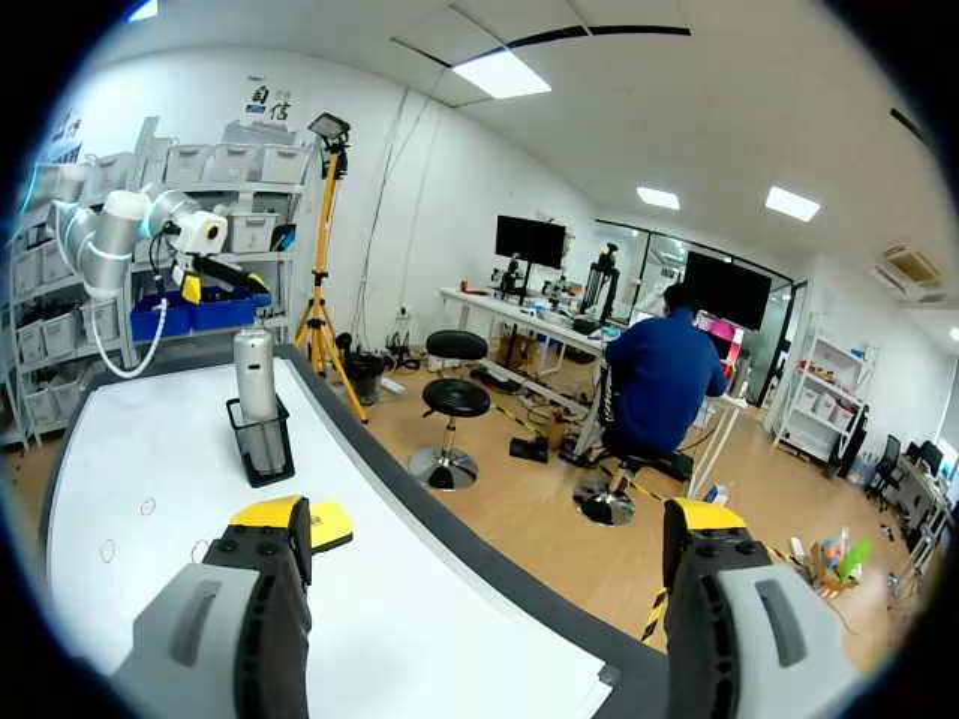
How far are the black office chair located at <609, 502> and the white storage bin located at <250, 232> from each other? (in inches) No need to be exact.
101 inches
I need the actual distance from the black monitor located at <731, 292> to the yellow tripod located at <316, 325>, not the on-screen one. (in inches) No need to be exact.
99 inches
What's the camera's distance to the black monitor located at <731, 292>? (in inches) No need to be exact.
58 inches
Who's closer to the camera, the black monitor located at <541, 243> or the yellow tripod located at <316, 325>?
the yellow tripod
